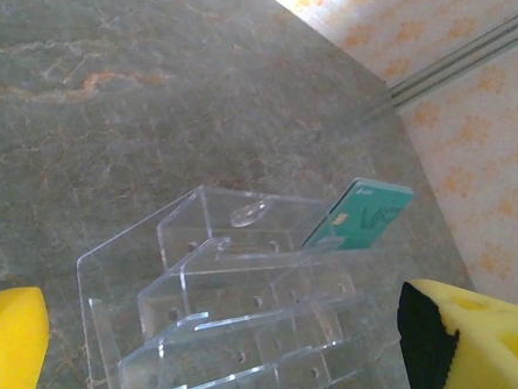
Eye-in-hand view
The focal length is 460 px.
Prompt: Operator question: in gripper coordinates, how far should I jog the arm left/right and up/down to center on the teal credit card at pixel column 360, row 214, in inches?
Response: right by 3 in and down by 4 in

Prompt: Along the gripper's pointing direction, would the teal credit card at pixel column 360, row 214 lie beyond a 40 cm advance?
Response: no

